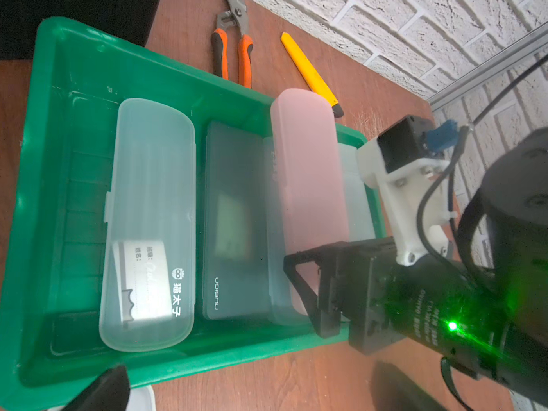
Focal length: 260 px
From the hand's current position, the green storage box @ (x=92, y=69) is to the left.
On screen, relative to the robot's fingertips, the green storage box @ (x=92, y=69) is higher.
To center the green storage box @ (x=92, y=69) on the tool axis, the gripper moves 14 centimeters left and 10 centimeters up.
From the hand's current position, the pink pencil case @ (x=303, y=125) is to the right.
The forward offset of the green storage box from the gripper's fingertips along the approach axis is 20 centimeters.
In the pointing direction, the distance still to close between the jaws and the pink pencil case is 20 centimeters.
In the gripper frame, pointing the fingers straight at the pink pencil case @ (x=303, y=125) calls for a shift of 5 centimeters right and 5 centimeters up.
